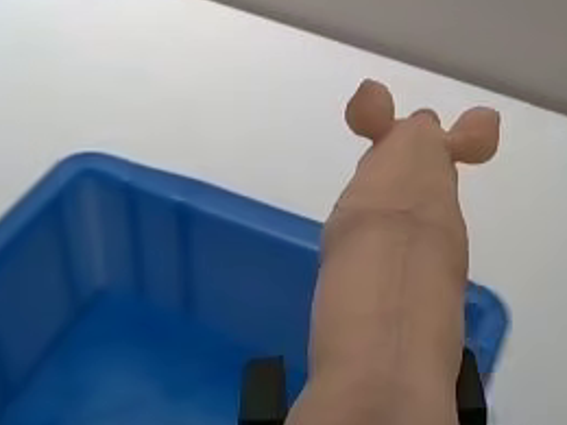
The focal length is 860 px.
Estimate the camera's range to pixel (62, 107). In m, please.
0.480 m
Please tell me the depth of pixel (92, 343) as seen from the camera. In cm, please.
36.1 cm
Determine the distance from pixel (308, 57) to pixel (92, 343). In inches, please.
9.5 in
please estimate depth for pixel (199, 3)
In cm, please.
56.6 cm
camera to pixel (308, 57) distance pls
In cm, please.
52.7 cm
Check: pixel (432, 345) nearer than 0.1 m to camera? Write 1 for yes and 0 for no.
0
